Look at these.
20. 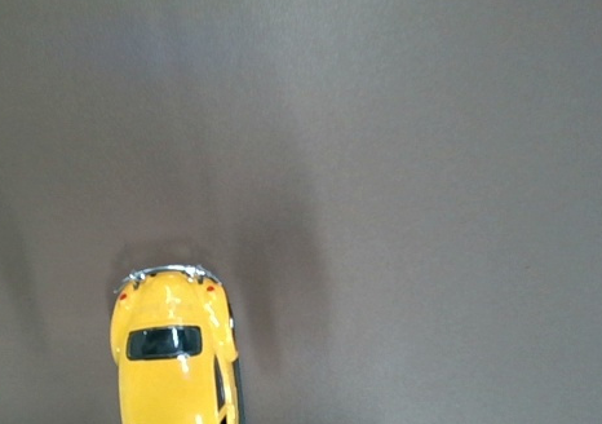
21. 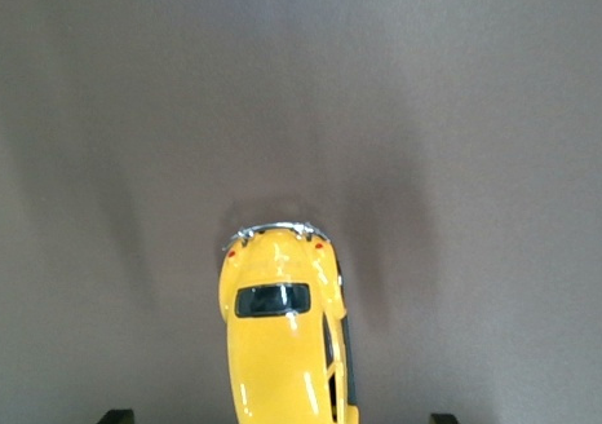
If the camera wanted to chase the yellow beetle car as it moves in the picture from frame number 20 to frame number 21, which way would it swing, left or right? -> right
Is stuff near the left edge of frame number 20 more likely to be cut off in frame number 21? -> no
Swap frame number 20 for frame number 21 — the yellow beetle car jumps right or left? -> right
